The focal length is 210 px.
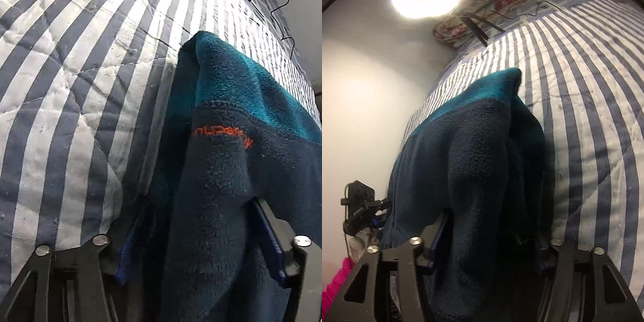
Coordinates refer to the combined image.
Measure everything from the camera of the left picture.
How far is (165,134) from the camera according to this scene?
11.8 cm

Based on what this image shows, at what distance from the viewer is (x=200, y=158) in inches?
3.55

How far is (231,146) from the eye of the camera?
89 mm

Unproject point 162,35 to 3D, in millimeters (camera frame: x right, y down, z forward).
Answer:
(-3, -106, 152)

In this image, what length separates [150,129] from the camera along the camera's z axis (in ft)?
0.418

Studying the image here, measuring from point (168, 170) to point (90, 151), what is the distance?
0.141 ft

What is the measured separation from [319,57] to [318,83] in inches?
16.06

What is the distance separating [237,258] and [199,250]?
0.021 meters

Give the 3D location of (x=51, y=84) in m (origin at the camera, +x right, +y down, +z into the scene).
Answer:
(-0.060, -0.039, 0.093)

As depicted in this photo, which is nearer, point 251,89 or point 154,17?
point 251,89

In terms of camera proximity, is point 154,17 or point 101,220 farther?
point 154,17

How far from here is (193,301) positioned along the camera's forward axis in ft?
0.242

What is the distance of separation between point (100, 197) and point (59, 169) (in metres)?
0.025

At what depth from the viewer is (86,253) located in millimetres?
70

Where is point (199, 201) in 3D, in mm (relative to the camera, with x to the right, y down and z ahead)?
(16, 18, 85)

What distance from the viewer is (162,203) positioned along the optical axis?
10.6 cm

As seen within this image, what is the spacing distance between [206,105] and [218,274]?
79 millimetres

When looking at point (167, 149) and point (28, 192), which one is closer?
point (28, 192)

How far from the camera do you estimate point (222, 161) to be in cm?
8.7

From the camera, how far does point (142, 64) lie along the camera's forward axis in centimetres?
13.3

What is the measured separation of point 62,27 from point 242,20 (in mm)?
341
